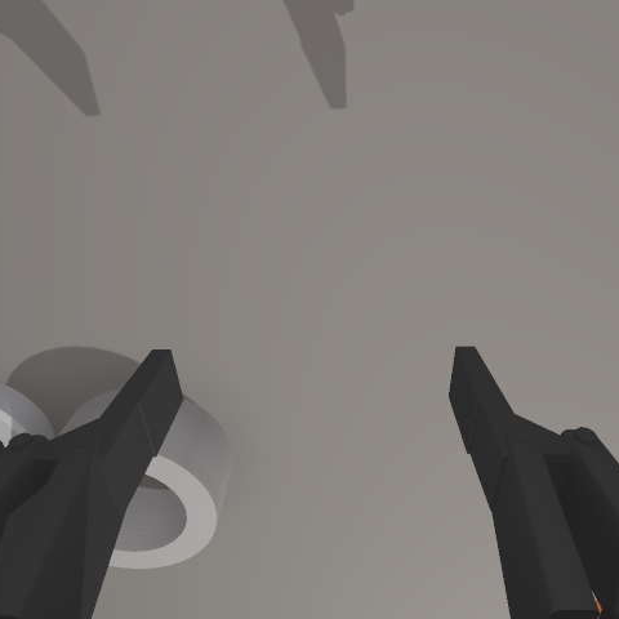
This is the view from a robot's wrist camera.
The alignment correction needed for the spot at pixel (463, 27) in the gripper's own frame is 6.3 cm right and 10.6 cm up.
If you compare the spot at pixel (422, 165) and the spot at pixel (208, 444), the one nearest the gripper jaws is the spot at pixel (422, 165).
To line the gripper up with the roll of tape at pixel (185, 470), it needs to move 8.0 cm left.
The vertical component of the roll of tape's offset from the gripper axis, in the wrist image, is 10.8 cm down.
Counting only the direction the gripper points, the roll of tape is ahead of the jaw tips by 5.1 cm.
Counting only the direction the gripper points, the spot at pixel (463, 27) is ahead of the jaw tips by 10.8 cm.
